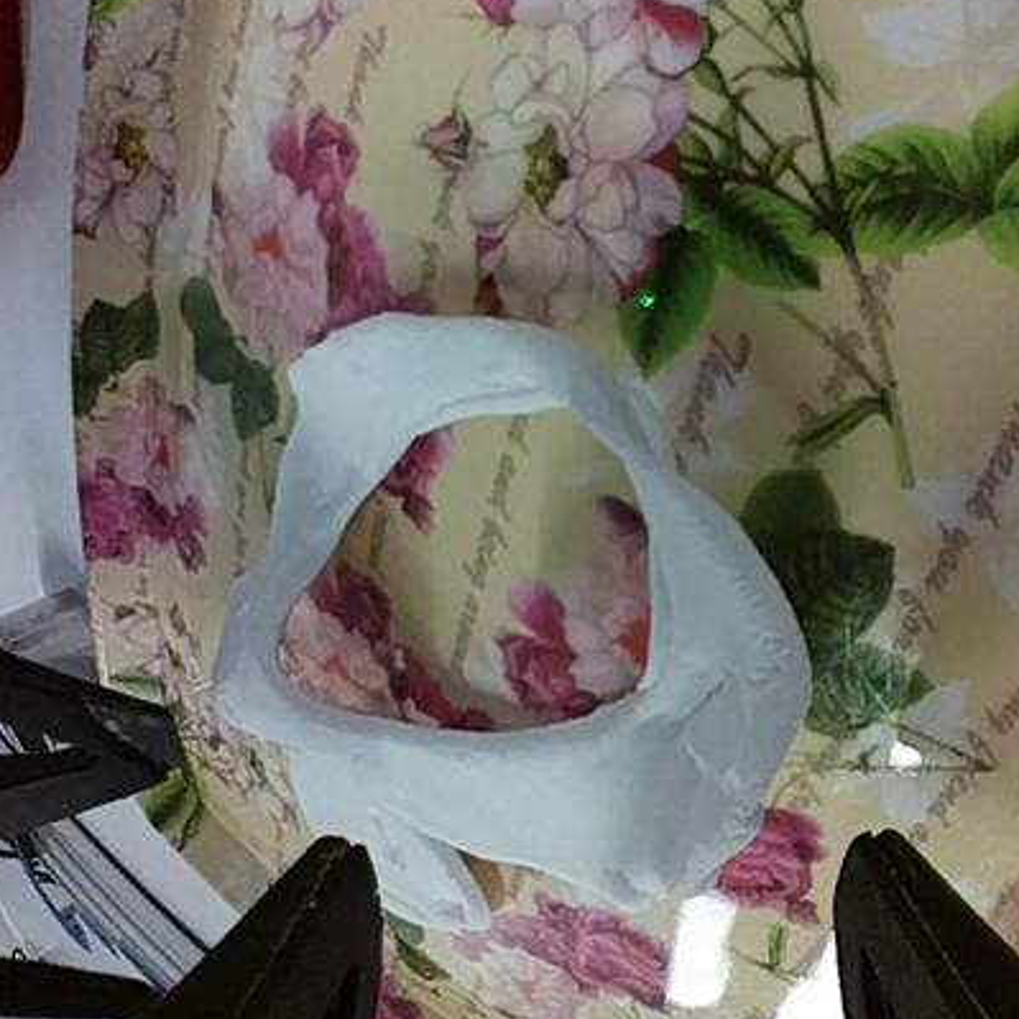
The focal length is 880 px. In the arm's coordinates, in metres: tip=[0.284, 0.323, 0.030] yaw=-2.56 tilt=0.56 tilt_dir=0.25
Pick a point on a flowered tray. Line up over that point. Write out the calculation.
Flowered tray: at (976, 162)
Spot straight below the gripper: (708, 782)
Error right in the picture ≈ 0.025 m
Error up in the picture ≈ 0.078 m
Picture right, in the arm's axes = (cos(yaw), sin(yaw)) = (cos(-2.56), sin(-2.56)) = (-0.836, -0.549)
Picture up, in the arm's axes = (-sin(yaw), cos(yaw)) = (0.549, -0.836)
Move = error right · picture right + error up · picture up = 0.025 · (-0.836, -0.549) + 0.078 · (0.549, -0.836) = (0.022, -0.079) m
Goal = tip + move = (0.284, 0.323) + (0.022, -0.079) = (0.306, 0.244) m
Length of the move = √(0.022² + (-0.079)²) = 0.082 m
Lined up already (within 0.02 m)? 0.082 ≥ 0.02, so no
